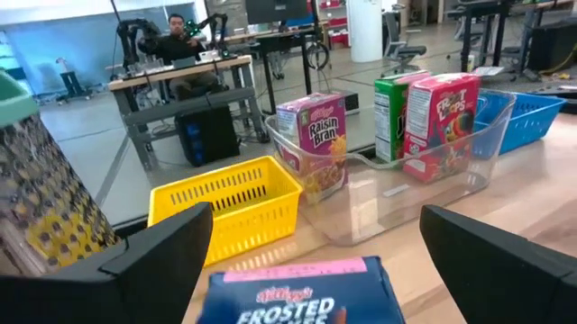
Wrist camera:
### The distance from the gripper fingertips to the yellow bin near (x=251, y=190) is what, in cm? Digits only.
28.6

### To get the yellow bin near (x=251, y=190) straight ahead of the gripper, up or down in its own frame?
down

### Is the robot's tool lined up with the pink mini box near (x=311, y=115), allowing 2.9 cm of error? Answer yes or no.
yes

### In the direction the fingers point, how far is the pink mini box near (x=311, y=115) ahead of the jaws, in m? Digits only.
0.225

